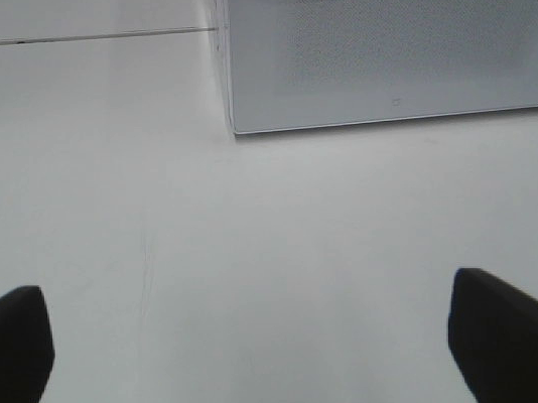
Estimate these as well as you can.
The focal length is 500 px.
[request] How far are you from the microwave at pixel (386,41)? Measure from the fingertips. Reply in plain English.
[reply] approx 407 mm
